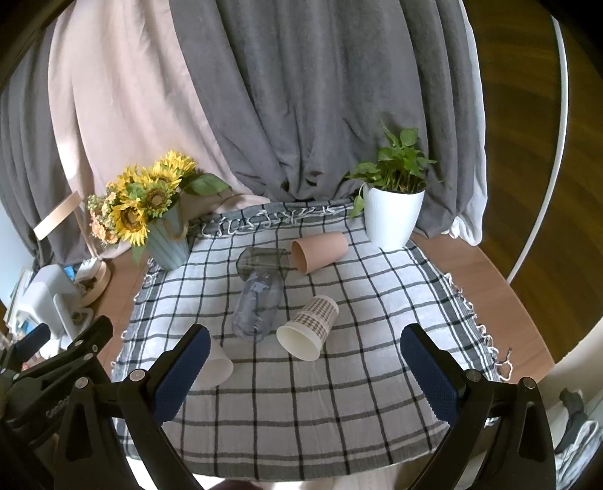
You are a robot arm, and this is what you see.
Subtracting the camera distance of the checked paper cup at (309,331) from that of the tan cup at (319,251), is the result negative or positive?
positive
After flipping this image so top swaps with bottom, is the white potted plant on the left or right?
right
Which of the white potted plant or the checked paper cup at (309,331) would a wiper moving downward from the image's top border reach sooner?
the white potted plant
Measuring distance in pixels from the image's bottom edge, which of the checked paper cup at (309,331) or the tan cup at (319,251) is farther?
the tan cup
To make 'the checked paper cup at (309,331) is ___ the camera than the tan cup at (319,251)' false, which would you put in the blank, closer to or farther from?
farther from
